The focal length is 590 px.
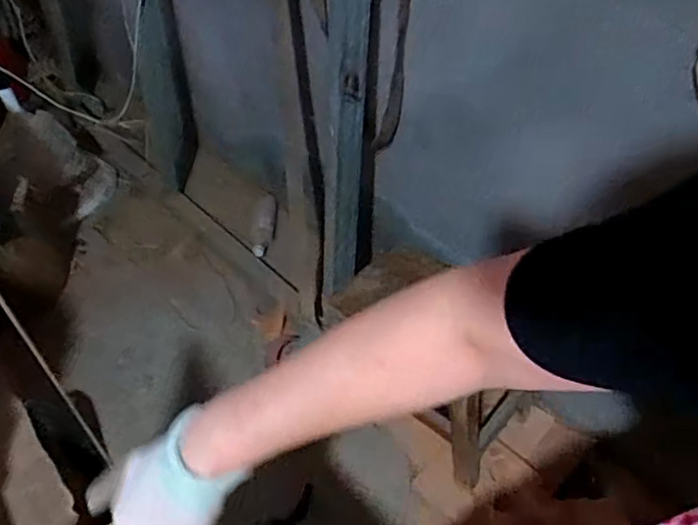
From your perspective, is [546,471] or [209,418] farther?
[546,471]

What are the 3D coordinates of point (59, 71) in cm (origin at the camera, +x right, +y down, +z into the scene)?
(-123.2, -81.0, 242.4)

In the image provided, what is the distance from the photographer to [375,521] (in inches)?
42.79

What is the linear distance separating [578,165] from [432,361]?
0.544 meters

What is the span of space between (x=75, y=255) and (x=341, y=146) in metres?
0.997

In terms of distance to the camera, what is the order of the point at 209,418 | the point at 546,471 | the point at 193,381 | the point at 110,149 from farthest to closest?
the point at 110,149
the point at 193,381
the point at 546,471
the point at 209,418

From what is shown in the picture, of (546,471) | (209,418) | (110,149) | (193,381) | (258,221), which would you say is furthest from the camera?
(110,149)

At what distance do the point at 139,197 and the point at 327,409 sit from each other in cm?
153.5

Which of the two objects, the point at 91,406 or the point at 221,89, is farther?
the point at 221,89

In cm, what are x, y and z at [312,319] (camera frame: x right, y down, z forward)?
(-8.3, 12.7, 134.2)

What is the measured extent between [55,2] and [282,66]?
117.4 centimetres

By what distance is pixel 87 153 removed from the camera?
1.947 meters

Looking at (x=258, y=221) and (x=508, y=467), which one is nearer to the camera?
(x=508, y=467)

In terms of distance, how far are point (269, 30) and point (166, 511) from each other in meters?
1.161

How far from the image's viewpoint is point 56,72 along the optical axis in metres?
2.445

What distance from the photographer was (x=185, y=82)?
1839 mm

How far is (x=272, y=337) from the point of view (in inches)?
54.88

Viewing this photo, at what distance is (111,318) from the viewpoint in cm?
149.6

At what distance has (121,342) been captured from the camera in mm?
1452

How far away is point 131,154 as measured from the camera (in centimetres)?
204.5

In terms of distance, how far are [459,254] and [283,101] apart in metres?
0.675

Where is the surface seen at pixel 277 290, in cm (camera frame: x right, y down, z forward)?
(-18.1, 6.7, 147.8)

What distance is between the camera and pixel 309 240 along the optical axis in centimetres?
149.9
